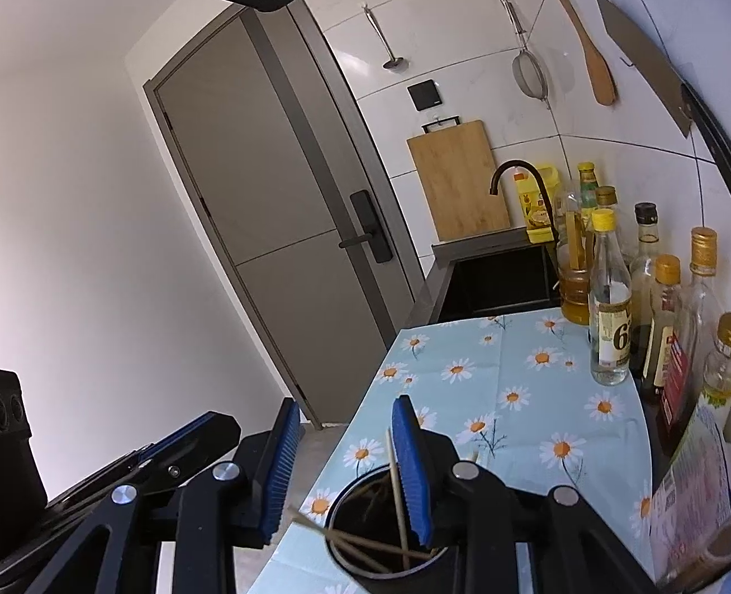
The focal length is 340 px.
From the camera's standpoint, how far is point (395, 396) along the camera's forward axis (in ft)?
1.944

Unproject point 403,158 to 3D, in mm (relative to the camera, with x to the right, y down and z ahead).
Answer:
(133, -468, 1094)

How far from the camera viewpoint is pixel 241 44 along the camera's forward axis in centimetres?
105.1

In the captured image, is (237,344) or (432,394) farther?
(237,344)

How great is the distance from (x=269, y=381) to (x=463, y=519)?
1.896 m

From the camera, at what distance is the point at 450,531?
0.064 metres

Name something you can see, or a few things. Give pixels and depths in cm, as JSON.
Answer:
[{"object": "black cylindrical holder", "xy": [403, 590], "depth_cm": 16.2}, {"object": "daisy-print tablecloth", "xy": [514, 366], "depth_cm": 54.0}]

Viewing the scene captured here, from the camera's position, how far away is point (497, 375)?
0.539 metres

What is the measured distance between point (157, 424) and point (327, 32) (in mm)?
1668

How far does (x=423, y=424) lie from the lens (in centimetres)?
50.2

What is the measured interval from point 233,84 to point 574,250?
136.4 cm

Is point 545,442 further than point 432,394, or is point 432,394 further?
point 432,394

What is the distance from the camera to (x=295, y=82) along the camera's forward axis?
1.084 m

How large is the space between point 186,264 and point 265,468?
63.96 inches

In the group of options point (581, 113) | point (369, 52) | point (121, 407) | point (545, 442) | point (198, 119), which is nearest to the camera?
point (545, 442)

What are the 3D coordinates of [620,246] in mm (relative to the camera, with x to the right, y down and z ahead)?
(337, -73, 359)

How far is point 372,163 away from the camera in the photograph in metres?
1.149

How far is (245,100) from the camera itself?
1.177 meters
